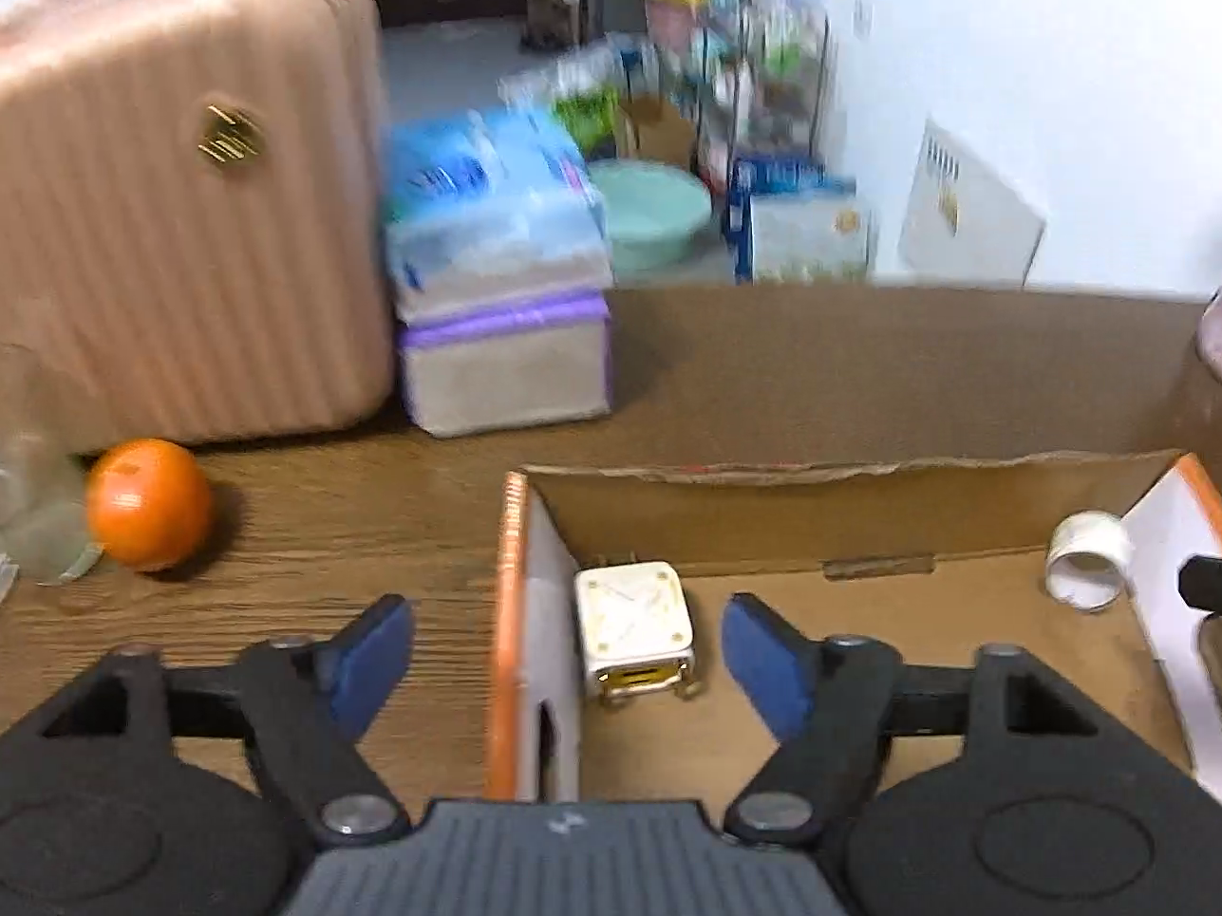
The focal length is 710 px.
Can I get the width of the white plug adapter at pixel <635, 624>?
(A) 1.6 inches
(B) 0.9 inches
(A)
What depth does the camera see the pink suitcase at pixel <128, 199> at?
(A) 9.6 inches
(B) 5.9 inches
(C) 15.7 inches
(A)
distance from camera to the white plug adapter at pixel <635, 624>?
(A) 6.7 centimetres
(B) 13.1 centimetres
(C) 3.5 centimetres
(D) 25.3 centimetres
(D)
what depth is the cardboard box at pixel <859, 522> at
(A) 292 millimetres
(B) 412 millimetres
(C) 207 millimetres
(A)
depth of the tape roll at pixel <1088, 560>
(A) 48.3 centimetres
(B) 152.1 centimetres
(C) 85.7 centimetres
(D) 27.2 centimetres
(D)
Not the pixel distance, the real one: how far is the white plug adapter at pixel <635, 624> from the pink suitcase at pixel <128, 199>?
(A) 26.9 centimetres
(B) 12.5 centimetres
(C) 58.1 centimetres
(A)
